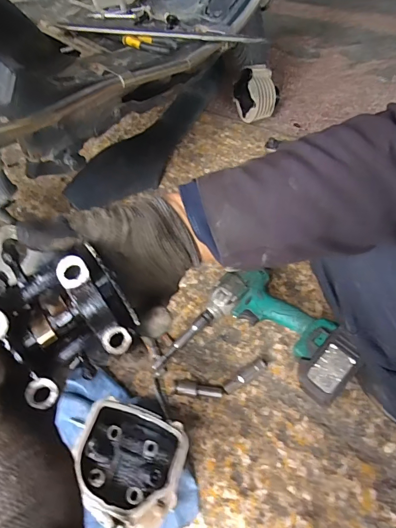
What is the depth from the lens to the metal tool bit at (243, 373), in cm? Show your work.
Opposite edges: (224, 391), (267, 360)
Physical span parallel to the image plane: about 8.2 cm
Span in pixels = sqrt((267 - 224)^2 + (391 - 360)^2) = 53 px
Focal length: about 380 px
Distance from the camera = focal length * physical span / span in pixels = 380 * 8.2 / 53 = 58.8 cm
